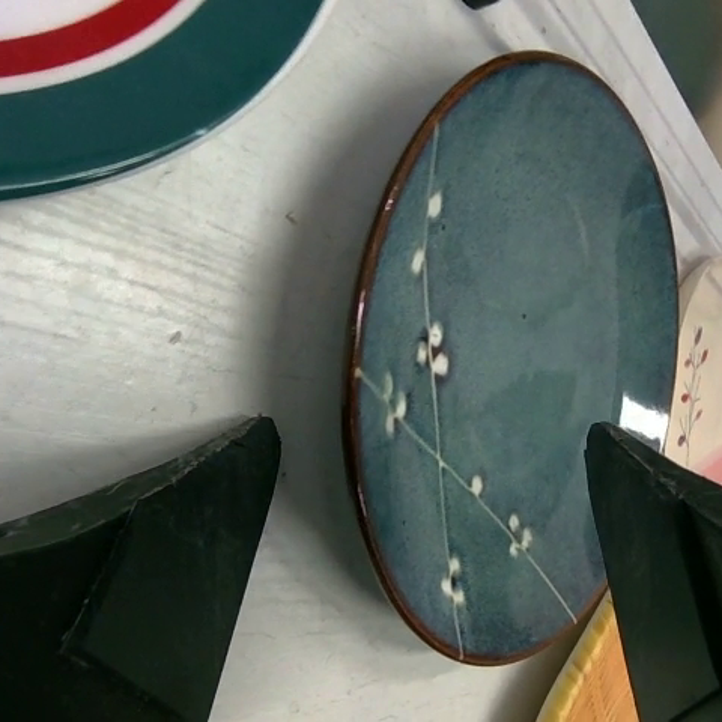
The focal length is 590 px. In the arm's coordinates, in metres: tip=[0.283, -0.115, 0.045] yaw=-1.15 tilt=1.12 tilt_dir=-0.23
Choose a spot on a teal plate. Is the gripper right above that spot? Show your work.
Teal plate: at (515, 322)
Where the gripper would land: (381, 425)
Gap right in the picture ≈ 0.077 m
Gap up in the picture ≈ 0.027 m
Picture right, in the arm's axes = (cos(yaw), sin(yaw)) = (cos(-1.15), sin(-1.15)) = (0.408, -0.913)
Picture up, in the arm's axes = (-sin(yaw), cos(yaw)) = (0.913, 0.408)
Move = gap right * picture right + gap up * picture up = 0.077 * (0.408, -0.913) + 0.027 * (0.913, 0.408) = (0.056, -0.059) m
Goal = tip + move = (0.283, -0.115) + (0.056, -0.059) = (0.339, -0.174) m
Distance to move = sqrt(0.056^2 + (-0.059)^2) = 0.081 m
Lined up (within 0.02 m)? 0.081 >= 0.02, so no
